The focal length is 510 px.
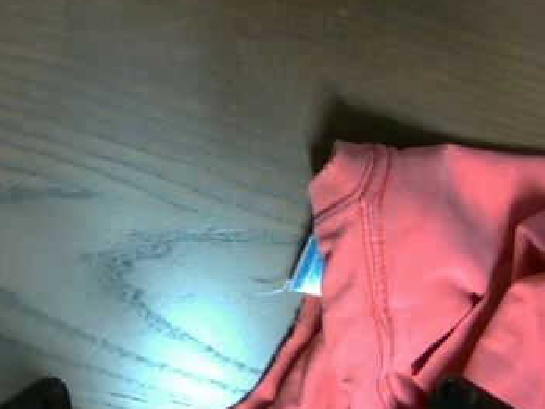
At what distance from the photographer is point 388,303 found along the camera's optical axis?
0.23 m

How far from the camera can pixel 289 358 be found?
245mm

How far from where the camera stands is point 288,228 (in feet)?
0.76

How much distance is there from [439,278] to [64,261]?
169mm

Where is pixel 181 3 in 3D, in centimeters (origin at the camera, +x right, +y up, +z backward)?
(-3.7, 8.1, -20.6)

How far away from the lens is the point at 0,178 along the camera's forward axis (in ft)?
0.70

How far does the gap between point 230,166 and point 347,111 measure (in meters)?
0.06

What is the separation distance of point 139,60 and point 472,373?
0.20 m

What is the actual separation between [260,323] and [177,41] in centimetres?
13.3

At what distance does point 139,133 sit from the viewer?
21.6 centimetres

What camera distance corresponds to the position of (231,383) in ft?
0.81

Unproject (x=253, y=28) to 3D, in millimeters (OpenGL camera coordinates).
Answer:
(-8, 72, -211)

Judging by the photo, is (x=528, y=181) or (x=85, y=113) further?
(x=528, y=181)

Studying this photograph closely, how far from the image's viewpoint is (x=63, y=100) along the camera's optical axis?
0.21 metres

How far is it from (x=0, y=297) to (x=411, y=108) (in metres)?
0.20

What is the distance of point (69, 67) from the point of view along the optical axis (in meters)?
0.21

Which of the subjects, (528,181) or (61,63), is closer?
(61,63)

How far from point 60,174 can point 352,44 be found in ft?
0.45

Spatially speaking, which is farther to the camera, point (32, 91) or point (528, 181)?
point (528, 181)

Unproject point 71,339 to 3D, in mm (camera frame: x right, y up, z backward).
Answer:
(-96, -64, -235)

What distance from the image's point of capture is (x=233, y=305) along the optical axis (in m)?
0.24
